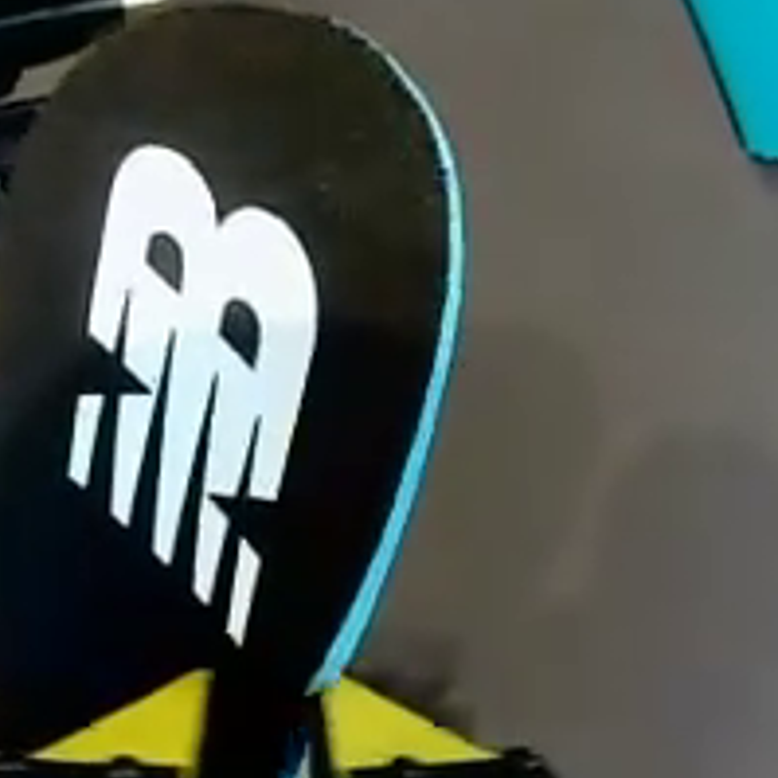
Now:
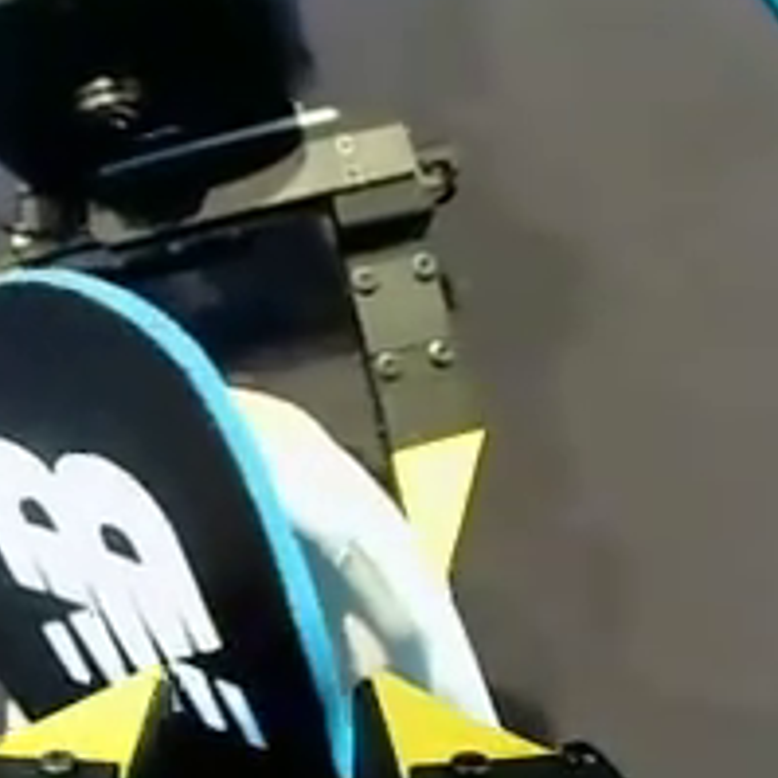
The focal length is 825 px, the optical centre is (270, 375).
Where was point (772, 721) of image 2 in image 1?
[556, 618]
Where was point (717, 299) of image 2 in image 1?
[541, 200]
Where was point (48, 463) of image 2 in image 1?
moved
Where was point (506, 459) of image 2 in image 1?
hidden
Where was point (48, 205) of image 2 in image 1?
out of view
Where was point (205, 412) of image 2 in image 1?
moved
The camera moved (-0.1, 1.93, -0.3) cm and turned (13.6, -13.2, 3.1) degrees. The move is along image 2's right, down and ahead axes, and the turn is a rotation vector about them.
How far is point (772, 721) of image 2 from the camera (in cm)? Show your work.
Same point in image 1: (556, 618)
Lens distortion: too large to triangulate
Depth ~ 17.9 cm
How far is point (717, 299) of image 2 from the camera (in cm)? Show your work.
Same point in image 1: (541, 200)
Lens distortion: too large to triangulate
Depth ~ 22.8 cm
